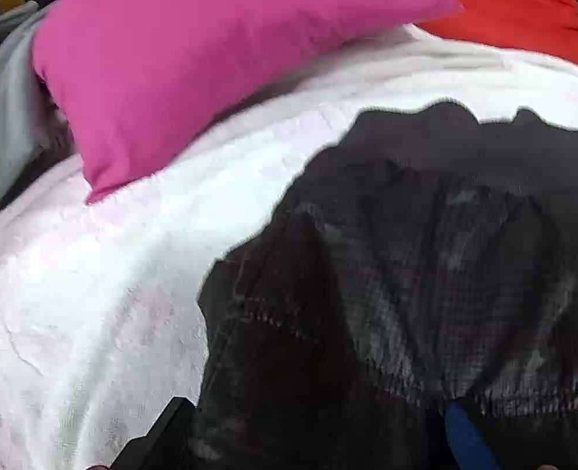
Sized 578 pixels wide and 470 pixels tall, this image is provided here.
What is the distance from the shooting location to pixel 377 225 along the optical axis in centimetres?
14.4

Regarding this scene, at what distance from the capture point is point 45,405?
0.554 feet

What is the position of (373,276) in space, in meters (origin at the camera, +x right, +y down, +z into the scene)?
(0.030, 0.015, 0.125)

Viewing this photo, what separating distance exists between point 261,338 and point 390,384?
0.044 metres

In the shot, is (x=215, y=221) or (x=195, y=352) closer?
(x=195, y=352)

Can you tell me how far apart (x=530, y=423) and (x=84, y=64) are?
15.98 inches

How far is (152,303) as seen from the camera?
0.208m

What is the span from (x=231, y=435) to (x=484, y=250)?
0.118 metres

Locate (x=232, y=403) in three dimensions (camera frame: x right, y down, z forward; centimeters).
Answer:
(-1.7, 4.8, 9.4)

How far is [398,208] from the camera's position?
150 mm

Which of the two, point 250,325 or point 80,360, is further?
point 80,360

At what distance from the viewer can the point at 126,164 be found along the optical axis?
0.285m

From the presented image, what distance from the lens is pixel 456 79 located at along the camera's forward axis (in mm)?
359

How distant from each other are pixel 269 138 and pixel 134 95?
12.5 cm

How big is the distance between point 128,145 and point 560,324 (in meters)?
0.317

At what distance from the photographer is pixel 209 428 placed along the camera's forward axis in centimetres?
9.0

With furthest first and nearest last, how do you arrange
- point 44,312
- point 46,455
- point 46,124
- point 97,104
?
point 46,124 → point 97,104 → point 44,312 → point 46,455

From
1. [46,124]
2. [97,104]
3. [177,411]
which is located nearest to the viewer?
[177,411]

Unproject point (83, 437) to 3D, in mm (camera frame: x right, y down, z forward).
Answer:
(-120, 106, 152)

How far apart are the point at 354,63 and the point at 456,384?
0.372 metres

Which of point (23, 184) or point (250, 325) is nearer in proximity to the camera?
point (250, 325)

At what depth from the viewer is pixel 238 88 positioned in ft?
0.988

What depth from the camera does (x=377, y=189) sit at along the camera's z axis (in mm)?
161
